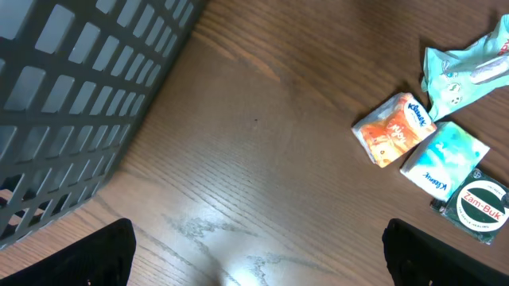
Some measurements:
Q: How far must the arm move sideways so the gripper is aligned with the orange packet at pixel x=398, y=125, in centimeters?
A: 15.1 centimetres right
Q: The teal Kleenex pack at pixel x=446, y=157 sideways from the fingers: how far, in centimeters?
A: 20.3 centimetres right
Q: Where does the green packet at pixel x=475, y=210 sit laterally compared with the fingertips, in centimeters?
A: 23.9 centimetres right
Q: how far forward along the gripper's axis is the green packet at pixel x=475, y=210 relative to the finger tips
Use centimeters.
A: 14.7 centimetres
